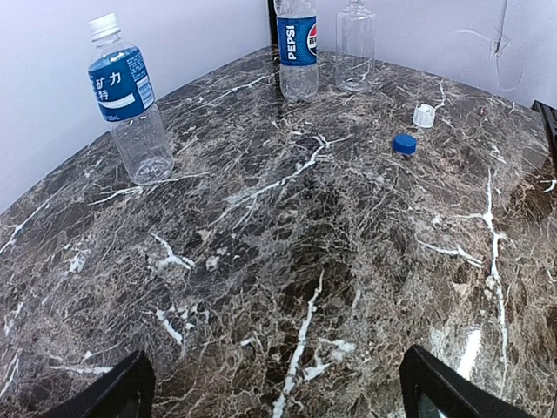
Out of the surface at (269, 43) and the surface at (248, 83), which is closer in? Reply in plain English.
The surface at (248, 83) is in front.
Out of the surface at (466, 280) and the surface at (162, 144), which is closer in? Reply in plain English.
The surface at (466, 280) is in front.
Looking at this photo, what's the depth of the surface at (164, 217)? Reply in plain English.
That's 0.310 meters.
Give the 3D distance separating the surface at (466, 280) and the surface at (164, 217). Reply in plain English.
Somewhere around 0.308 meters.
What's the 3D distance the surface at (162, 144) to the surface at (248, 83)? Reply in plain English.
Approximately 0.281 meters.
How far is the surface at (102, 26) from where the picture was taken? Reply in plain English.
0.224 meters or so.
How far is the surface at (345, 210) from me, looking through this camera? Reply in plain English.
It's 0.294 meters away.
